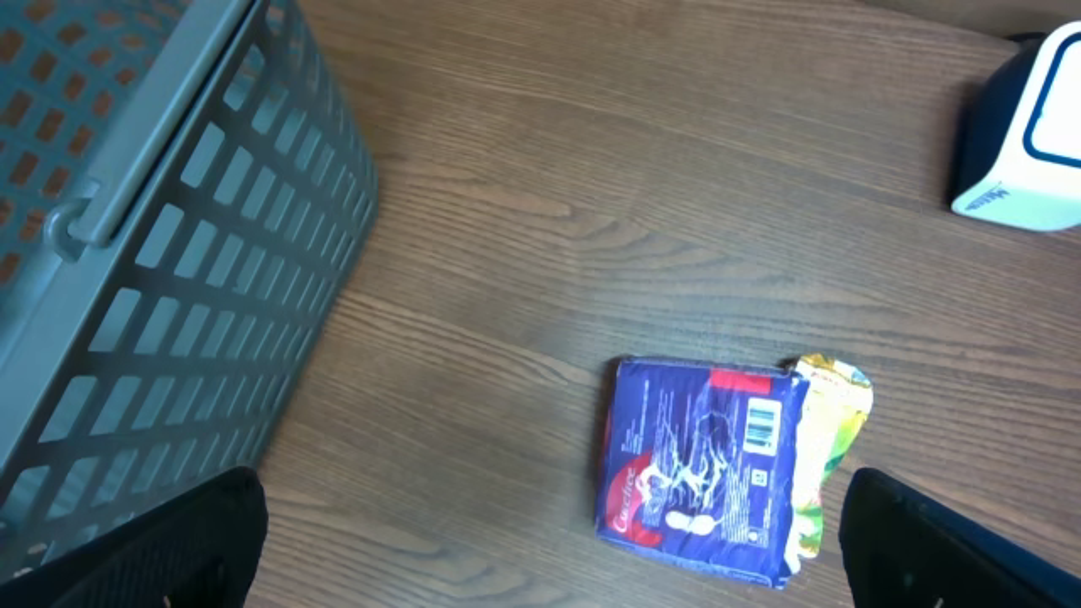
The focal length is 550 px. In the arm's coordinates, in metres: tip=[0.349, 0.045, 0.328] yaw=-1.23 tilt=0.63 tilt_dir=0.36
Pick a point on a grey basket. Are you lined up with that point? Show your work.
Grey basket: at (190, 183)
Spot straight below the gripper: (546, 425)
Offset right in the image ≈ -0.144 m
Offset up in the image ≈ 0.103 m
Image right, in the arm's axes = (cos(yaw), sin(yaw)) = (cos(-1.23), sin(-1.23)) = (0.334, -0.942)
Image up, in the arm's axes = (-sin(yaw), cos(yaw)) = (0.942, 0.334)
Move = offset right × image right + offset up × image up = -0.144 × (0.334, -0.942) + 0.103 × (0.942, 0.334) = (0.049, 0.170) m
New position = tip + move = (0.349, 0.045) + (0.049, 0.170) = (0.398, 0.215) m
Length of the move = √(0.049² + 0.170²) = 0.177 m
Lined up (within 0.02 m)? 0.177 ≥ 0.02, so no
